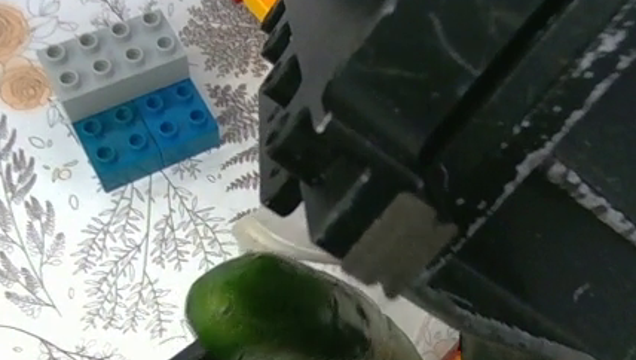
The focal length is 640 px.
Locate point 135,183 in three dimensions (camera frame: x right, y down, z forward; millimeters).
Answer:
(-92, 3, 335)

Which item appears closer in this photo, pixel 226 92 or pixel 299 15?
pixel 299 15

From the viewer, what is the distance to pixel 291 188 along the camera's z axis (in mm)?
70

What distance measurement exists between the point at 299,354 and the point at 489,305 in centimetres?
2.8

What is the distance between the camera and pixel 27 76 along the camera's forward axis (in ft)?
1.18

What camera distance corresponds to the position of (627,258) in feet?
0.31

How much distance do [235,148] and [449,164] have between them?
29.2 cm

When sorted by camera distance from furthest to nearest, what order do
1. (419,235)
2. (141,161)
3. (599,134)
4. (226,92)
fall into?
(226,92) > (141,161) > (599,134) > (419,235)

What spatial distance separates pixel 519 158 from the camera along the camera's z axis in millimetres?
68

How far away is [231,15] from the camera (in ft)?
1.28

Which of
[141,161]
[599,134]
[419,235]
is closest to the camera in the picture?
[419,235]

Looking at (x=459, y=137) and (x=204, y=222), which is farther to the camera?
(x=204, y=222)

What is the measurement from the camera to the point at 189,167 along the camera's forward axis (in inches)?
13.50

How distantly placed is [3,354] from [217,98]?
0.17 m

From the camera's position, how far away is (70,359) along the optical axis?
29.2cm

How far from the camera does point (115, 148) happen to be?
32.3 cm

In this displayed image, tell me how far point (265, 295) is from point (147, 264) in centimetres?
24.3

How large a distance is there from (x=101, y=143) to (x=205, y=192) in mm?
55

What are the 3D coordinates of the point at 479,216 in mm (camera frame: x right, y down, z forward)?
(18, 4, 71)

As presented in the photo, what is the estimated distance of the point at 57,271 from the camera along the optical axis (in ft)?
1.02

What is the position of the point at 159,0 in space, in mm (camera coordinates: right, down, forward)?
(-91, -103, 391)

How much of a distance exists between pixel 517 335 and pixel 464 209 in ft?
0.11

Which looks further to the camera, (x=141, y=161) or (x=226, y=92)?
(x=226, y=92)
